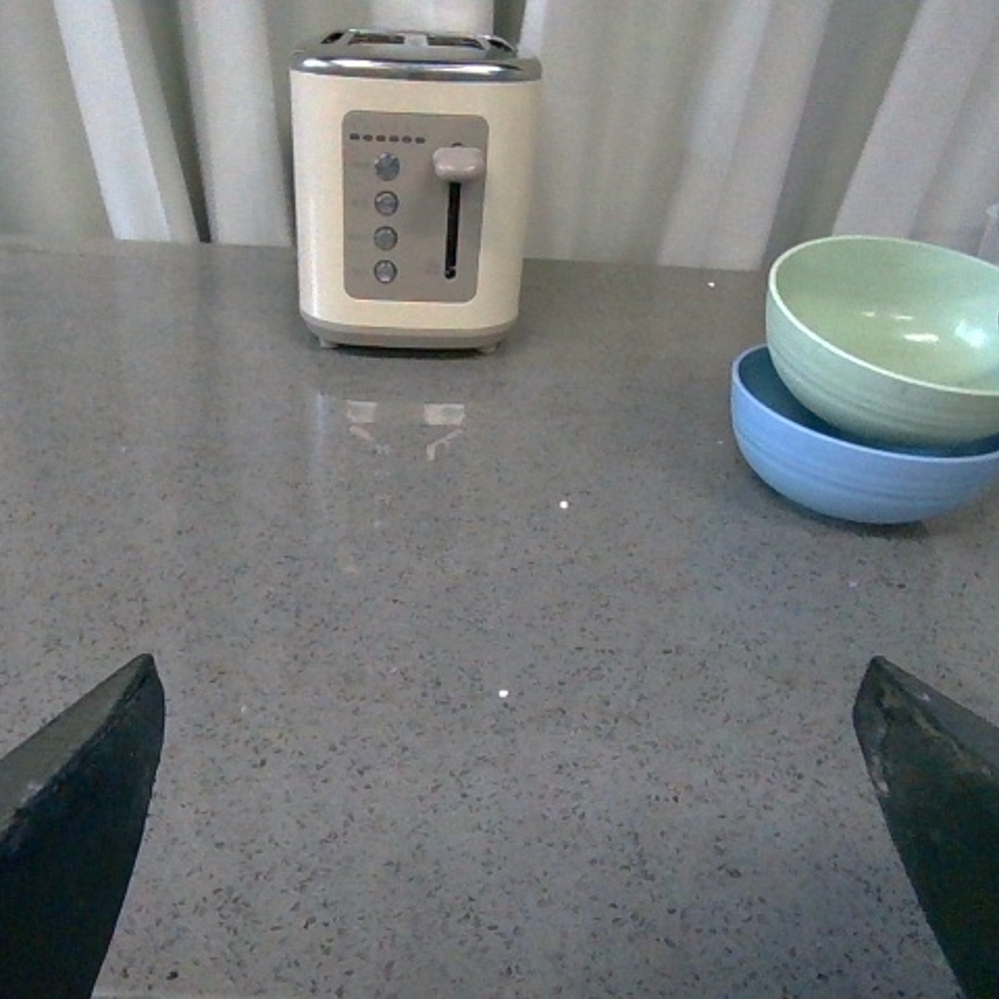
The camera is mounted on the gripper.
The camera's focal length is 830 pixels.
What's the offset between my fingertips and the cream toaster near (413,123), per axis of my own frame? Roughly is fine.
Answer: 1 cm left; 2 cm up; 44 cm forward
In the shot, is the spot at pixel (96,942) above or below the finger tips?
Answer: below
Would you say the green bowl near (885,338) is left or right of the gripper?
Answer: right
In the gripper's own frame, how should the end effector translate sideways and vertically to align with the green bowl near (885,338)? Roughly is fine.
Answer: 24 cm right; 7 cm down
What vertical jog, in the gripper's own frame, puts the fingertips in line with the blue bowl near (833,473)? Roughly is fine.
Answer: 10 cm down
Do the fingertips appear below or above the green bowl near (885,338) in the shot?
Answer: below
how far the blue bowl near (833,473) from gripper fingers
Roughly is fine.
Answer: 32 cm
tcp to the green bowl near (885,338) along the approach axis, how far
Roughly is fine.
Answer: 35 cm
